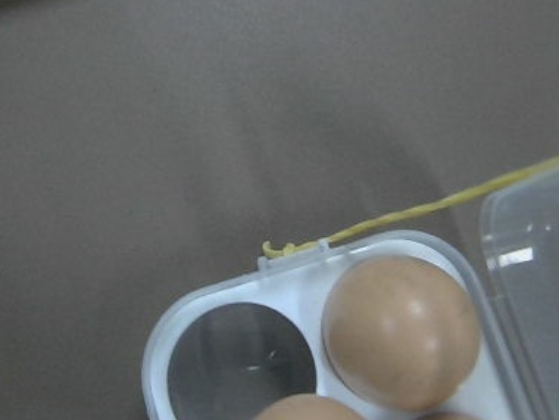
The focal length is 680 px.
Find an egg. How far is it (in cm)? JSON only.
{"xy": [400, 329], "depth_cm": 17.6}
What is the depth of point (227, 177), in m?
0.240
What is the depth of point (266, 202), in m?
0.239
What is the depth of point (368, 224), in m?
0.204
